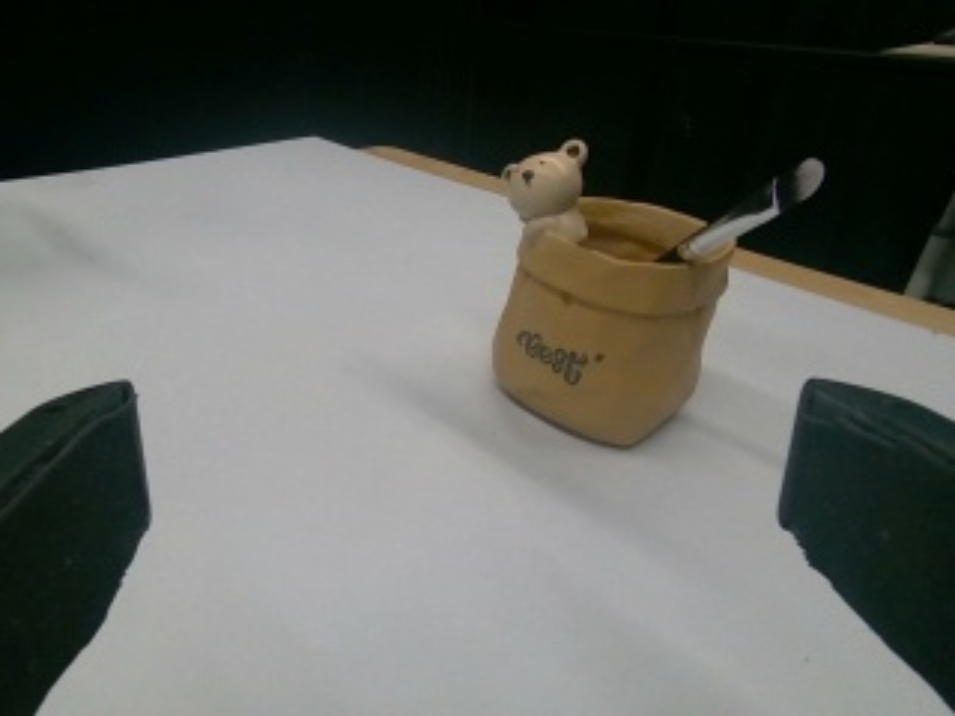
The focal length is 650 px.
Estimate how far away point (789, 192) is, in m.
0.174
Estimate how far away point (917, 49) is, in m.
1.088
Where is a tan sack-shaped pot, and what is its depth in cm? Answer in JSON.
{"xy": [607, 317], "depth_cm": 23.0}
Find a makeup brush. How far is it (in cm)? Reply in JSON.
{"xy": [795, 186], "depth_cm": 17.2}
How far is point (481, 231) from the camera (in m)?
0.477
